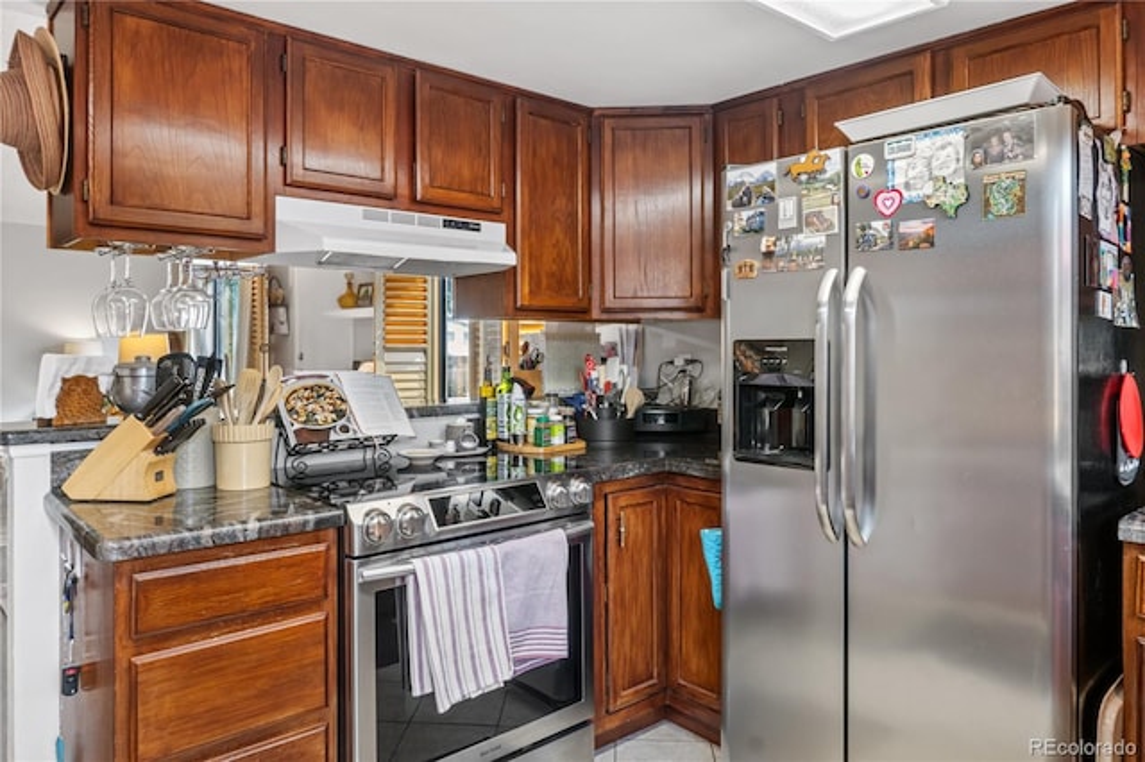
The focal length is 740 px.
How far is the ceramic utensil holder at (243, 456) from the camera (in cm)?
203.9
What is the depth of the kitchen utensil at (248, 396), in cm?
208.6
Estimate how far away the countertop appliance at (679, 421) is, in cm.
309.2
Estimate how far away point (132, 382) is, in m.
2.041
